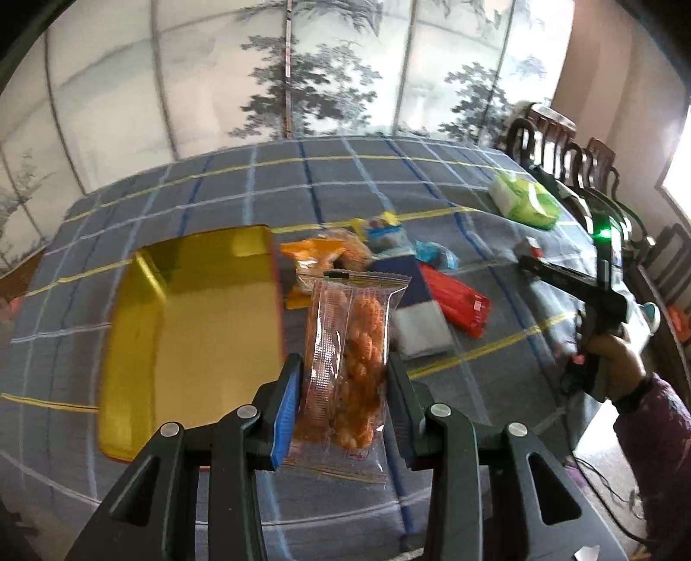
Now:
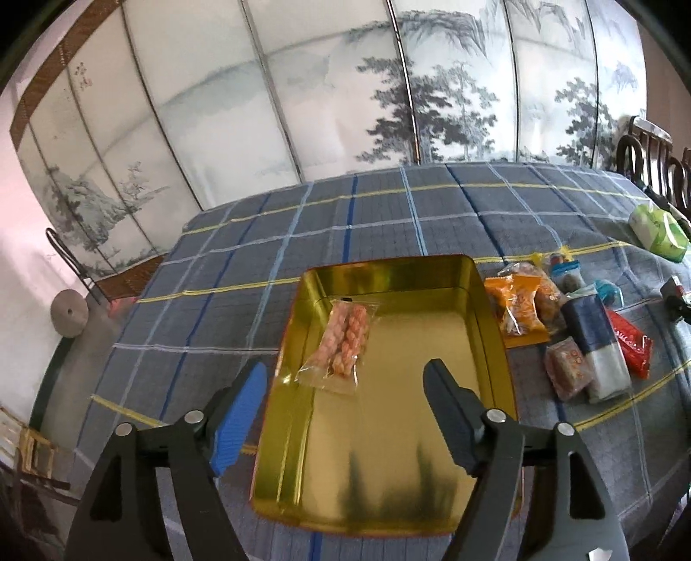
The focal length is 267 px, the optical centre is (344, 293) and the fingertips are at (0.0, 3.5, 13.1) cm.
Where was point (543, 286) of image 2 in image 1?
[348, 249]
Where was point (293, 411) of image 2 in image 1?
[130, 372]
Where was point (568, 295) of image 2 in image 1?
[375, 256]
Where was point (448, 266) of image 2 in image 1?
[244, 236]
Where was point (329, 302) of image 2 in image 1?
[161, 275]
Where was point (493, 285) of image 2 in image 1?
[290, 250]
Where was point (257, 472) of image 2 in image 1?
[103, 425]
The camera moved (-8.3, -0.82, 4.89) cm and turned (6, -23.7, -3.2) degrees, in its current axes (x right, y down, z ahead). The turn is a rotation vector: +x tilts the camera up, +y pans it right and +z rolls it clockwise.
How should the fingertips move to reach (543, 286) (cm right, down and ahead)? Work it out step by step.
Match in image 1: (348, 249)
Lens distortion: too large to triangulate
Depth by eye: about 22.4 cm
Right of the camera: about 21.0 cm
Down from the camera: about -0.7 cm
From the fingertips = (right, down, depth) - fingertips = (21.0, -0.7, 22.4) - (0.0, 3.5, 13.1) = (21.0, -4.2, 9.3) cm
Would the fingertips close on that exact spot? no
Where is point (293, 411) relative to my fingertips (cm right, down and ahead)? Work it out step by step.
Match in image 1: (130, 372)
Lens distortion: too large to triangulate
Depth by eye: about 21.4 cm
Right of the camera: about -4.5 cm
Down from the camera: about 10.3 cm
From the fingertips = (right, down, depth) - fingertips = (-4.5, 10.3, 21.4) - (0.0, 3.5, 13.1) = (-4.5, 6.8, 8.3) cm
Would the fingertips close on that exact spot? no
